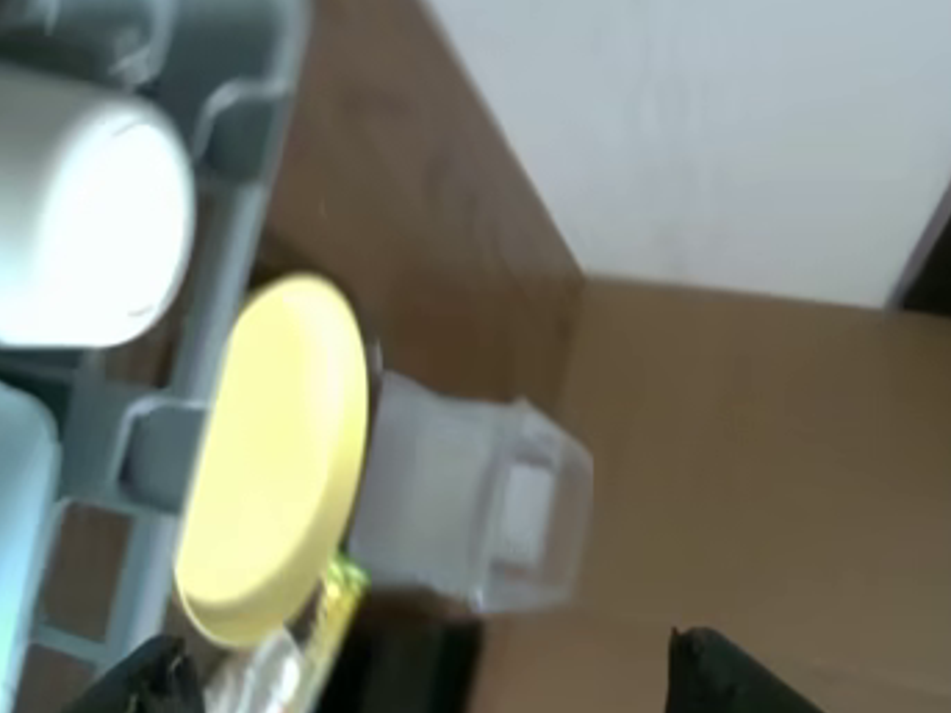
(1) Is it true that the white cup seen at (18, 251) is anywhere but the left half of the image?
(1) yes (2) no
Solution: (2)
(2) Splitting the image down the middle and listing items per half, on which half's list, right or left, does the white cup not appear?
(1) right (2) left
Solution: (1)
